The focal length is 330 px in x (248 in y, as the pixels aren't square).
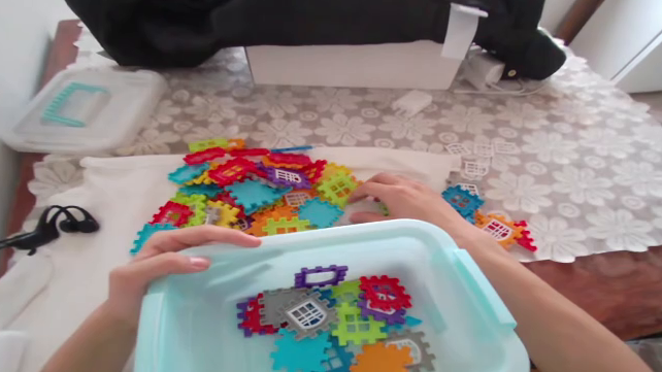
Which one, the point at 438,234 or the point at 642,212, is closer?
the point at 438,234

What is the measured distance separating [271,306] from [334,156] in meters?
0.28

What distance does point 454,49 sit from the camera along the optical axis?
519mm

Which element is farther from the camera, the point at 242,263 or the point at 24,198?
the point at 24,198

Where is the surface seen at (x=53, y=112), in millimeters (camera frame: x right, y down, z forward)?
(-410, -138, 525)

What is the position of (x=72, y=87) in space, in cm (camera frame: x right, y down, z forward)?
(-40.7, -19.8, 57.1)

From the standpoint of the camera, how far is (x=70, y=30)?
0.74 meters

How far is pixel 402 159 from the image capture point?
0.49 m

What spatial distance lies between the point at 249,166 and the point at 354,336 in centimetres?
27.9

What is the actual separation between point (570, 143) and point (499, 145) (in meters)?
0.12

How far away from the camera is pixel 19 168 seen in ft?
1.56

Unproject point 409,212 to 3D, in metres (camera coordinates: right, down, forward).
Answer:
(0.081, 0.037, 0.338)

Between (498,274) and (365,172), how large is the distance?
9.44 inches

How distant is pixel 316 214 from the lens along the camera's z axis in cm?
40.5

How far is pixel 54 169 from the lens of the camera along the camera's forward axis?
1.466 feet

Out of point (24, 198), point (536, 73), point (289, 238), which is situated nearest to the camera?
point (289, 238)

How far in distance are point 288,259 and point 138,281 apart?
4.66 inches

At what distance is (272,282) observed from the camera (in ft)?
1.02

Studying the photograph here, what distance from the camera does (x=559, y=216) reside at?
43.8cm

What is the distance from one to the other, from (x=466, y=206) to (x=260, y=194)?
0.26 meters

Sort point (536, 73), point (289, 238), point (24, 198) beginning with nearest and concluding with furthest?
point (289, 238), point (24, 198), point (536, 73)

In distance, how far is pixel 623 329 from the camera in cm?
33.1

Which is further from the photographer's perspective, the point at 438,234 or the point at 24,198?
the point at 24,198
